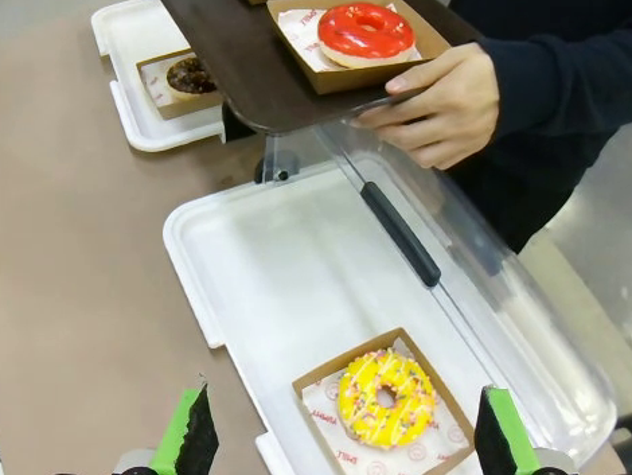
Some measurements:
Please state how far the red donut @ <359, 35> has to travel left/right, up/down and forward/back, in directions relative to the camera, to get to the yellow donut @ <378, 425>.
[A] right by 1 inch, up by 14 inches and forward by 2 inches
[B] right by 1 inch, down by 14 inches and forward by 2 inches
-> B
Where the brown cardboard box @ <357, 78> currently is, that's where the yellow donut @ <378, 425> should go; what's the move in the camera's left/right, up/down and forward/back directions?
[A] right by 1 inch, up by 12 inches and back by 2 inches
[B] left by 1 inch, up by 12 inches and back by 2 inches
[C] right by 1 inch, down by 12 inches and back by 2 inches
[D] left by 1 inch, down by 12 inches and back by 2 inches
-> B
